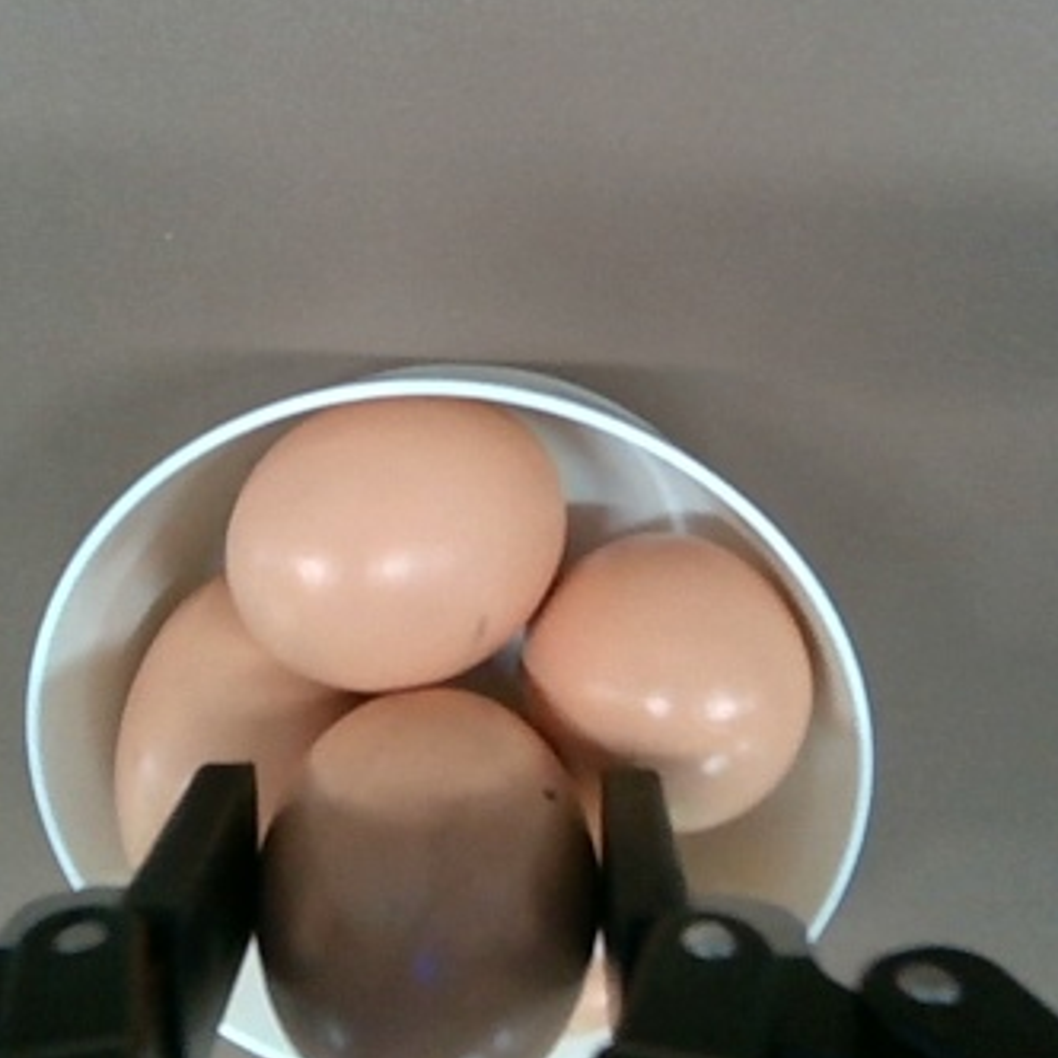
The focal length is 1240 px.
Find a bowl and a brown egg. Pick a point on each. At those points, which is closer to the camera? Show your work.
Bowl: at (148, 556), depth ≈ 17.9 cm
Brown egg: at (396, 527), depth ≈ 15.9 cm
Depths: 15.9 < 17.9
Closer: brown egg
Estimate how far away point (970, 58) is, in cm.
18.3
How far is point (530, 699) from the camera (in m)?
0.18
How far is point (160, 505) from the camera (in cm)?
17.3
